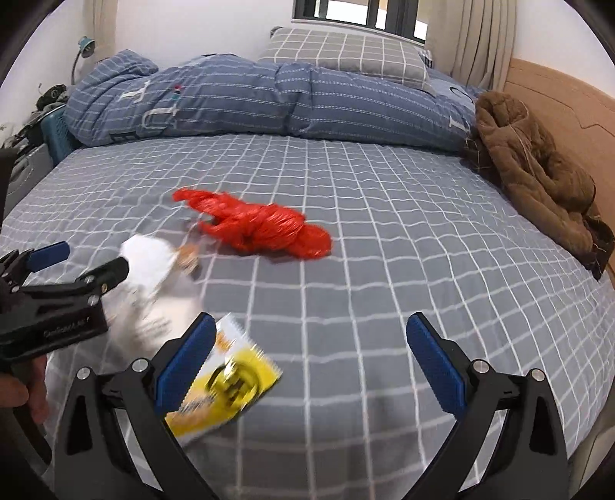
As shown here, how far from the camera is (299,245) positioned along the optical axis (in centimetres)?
24.6

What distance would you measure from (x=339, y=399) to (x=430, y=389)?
0.273 ft

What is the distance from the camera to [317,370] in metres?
0.17

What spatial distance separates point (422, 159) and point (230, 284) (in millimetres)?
646

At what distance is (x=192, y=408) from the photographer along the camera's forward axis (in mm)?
124

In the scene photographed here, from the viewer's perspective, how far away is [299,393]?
0.16 meters

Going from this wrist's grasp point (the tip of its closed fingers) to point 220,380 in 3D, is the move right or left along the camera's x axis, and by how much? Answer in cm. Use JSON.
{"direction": "left", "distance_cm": 7.2}

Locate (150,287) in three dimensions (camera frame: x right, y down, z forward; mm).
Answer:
(-139, 31, 166)

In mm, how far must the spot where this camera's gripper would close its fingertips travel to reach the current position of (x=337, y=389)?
83

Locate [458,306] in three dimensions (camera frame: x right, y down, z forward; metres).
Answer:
(0.168, 0.064, 0.231)

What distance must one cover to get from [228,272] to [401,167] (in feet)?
1.58

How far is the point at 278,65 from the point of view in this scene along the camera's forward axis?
0.54 metres

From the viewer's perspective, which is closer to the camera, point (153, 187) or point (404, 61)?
point (153, 187)

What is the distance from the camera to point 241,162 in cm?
46.8

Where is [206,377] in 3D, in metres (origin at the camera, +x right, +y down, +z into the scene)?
(-0.083, 0.098, 0.152)

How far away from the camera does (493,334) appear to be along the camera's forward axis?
0.658 ft

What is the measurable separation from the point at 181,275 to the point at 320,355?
0.15 metres

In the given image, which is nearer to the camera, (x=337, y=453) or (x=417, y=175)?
(x=337, y=453)

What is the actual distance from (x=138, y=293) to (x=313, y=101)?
607 millimetres

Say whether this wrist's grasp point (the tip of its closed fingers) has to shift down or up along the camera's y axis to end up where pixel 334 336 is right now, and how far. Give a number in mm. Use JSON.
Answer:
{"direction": "down", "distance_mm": 39}

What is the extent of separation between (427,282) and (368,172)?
30.8cm

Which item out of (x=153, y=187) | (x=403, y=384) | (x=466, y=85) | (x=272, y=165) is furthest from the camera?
(x=466, y=85)

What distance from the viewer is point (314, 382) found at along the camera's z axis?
167mm

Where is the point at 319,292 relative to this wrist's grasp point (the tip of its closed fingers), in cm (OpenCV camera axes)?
(0.6, 0.5, 10.3)

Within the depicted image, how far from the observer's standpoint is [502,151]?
1.538ft

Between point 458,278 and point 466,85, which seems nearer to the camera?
point 458,278

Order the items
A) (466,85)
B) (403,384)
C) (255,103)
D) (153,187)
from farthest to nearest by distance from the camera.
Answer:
1. (466,85)
2. (255,103)
3. (153,187)
4. (403,384)
